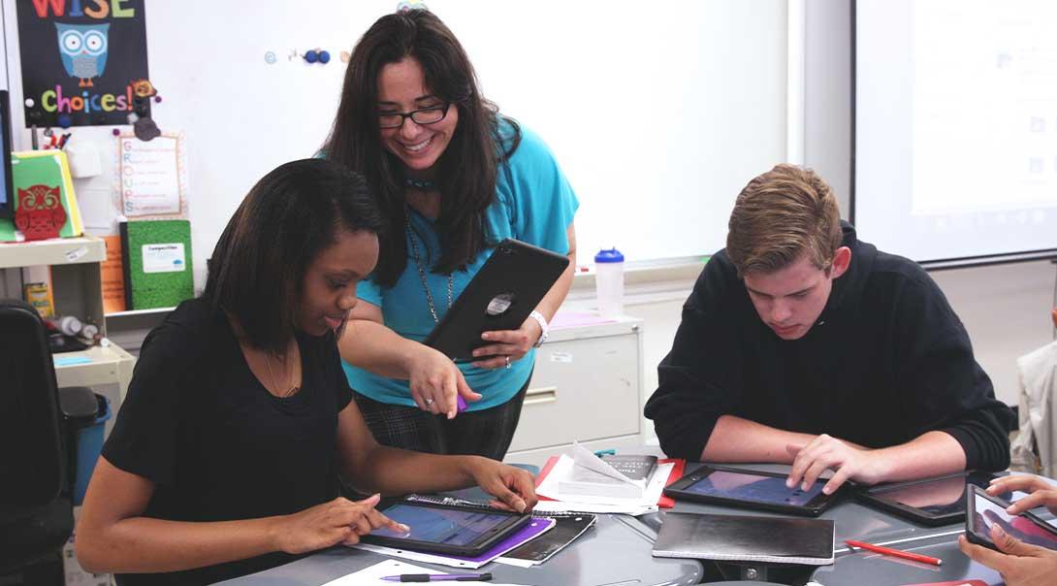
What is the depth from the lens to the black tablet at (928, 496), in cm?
142.6
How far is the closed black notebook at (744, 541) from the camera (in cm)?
126.9
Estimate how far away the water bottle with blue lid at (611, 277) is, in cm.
318.6
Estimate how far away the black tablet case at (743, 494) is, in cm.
143.0
